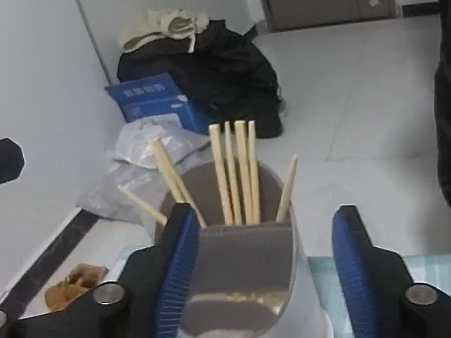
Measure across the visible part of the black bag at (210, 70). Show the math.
Real size ~ 28.6 cm
Endpoints: (196, 104), (229, 29)
Apparent size = sqrt((229 - 196)**2 + (104 - 29)**2) = 82 px
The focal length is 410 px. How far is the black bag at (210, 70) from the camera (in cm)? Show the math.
Depth = focal length * real size / apparent size = 410 * 28.6 / 82 = 143.0 cm
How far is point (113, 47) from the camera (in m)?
1.47
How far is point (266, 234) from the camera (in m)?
0.27
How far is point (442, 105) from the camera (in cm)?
46.5
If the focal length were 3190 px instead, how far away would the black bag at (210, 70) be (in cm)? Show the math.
Depth = focal length * real size / apparent size = 3190 * 28.6 / 82 = 1112.6 cm
